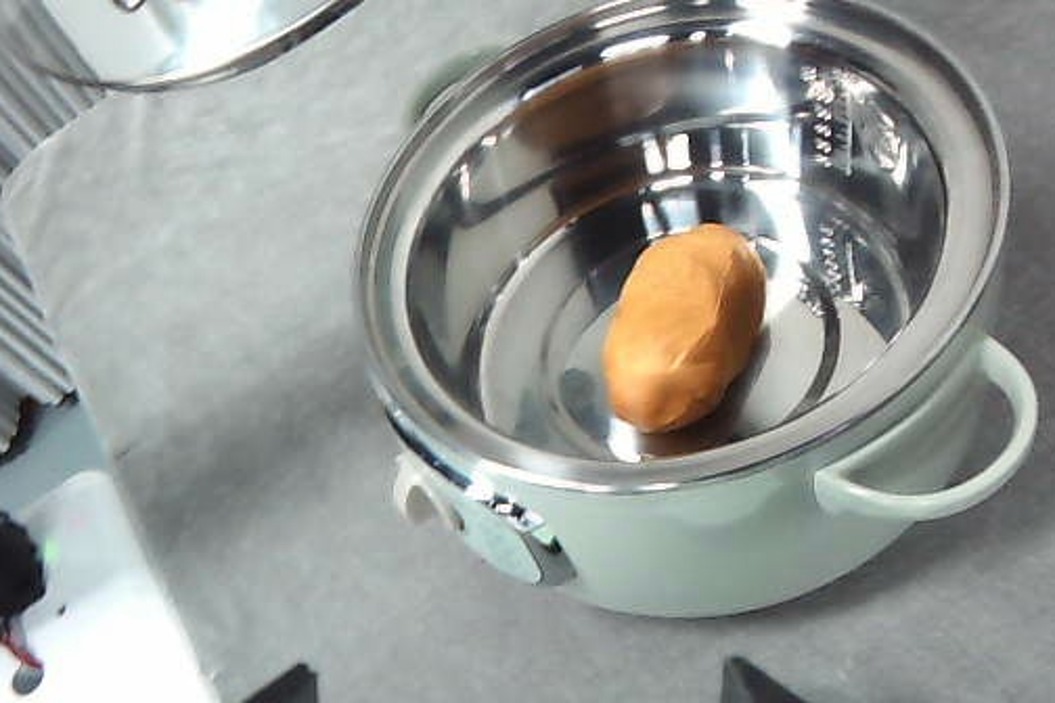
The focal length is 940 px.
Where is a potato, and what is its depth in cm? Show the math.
Pixel: (685, 329)
Edges: (634, 428), (732, 231)
Size in the image = √((732 - 634)² + (428 - 231)²) = 220 px
Physical size ≈ 8.9 cm
Distance = focal length × physical size / size in the image = 940 × 8.9 / 220 = 38.0 cm
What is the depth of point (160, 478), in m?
0.542
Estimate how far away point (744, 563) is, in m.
0.340
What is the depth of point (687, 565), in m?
0.340
